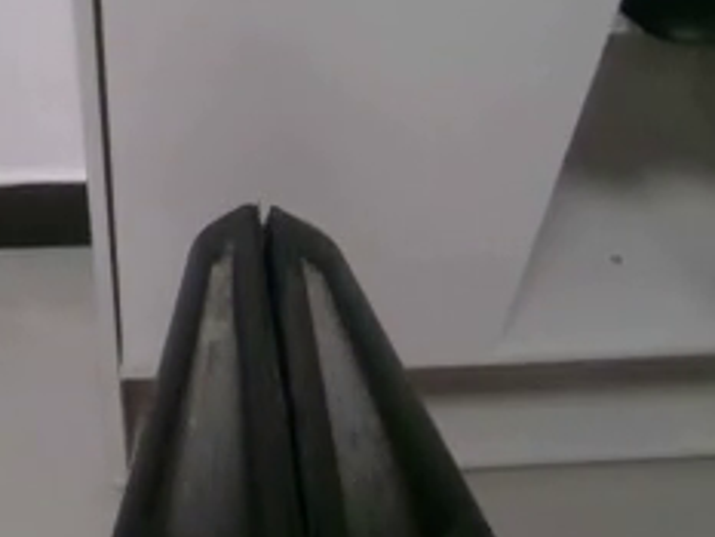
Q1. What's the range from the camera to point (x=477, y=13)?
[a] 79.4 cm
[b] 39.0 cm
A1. b

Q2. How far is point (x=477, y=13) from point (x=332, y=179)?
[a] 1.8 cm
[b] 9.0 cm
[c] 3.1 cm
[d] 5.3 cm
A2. b

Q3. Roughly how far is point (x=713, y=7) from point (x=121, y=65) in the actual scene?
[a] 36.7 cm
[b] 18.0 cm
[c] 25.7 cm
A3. c

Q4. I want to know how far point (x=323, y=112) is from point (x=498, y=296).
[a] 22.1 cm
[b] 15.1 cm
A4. b

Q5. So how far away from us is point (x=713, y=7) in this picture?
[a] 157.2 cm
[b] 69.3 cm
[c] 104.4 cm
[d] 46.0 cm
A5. d

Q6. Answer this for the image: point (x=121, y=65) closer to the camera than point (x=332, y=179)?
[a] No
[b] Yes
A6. b

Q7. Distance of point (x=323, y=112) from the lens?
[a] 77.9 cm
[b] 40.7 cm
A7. b

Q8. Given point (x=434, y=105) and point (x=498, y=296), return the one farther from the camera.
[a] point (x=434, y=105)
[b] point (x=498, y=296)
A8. b

